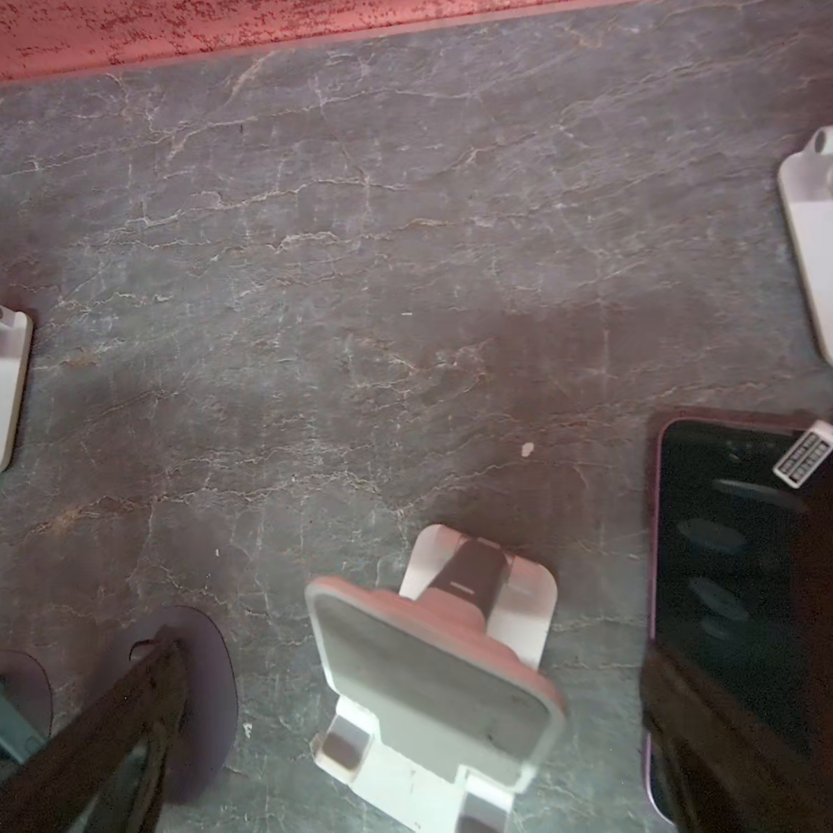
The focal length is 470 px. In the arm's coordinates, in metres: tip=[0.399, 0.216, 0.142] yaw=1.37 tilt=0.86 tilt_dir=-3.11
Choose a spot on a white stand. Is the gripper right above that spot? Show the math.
White stand: pixel (391, 782)
Where the gripper would land: (421, 668)
Offset right in the image ≈ -0.037 m
Offset up in the image ≈ -0.052 m
Image right, in the arm's axes = (cos(yaw), sin(yaw)) = (cos(1.37), sin(1.37)) = (0.199, 0.980)
Image up, in the arm's axes = (-sin(yaw), cos(yaw)) = (-0.980, 0.199)
Move = offset right * image right + offset up * image up = -0.037 * (0.199, 0.980) + (-0.052) * (-0.980, 0.199) = (0.044, -0.047) m
New position = tip + move = (0.399, 0.216) + (0.044, -0.047) = (0.443, 0.169) m
Distance to move = sqrt(0.044^2 + (-0.047)^2) = 0.064 m
Lined up (within 0.02 m)? 0.064 >= 0.02, so no
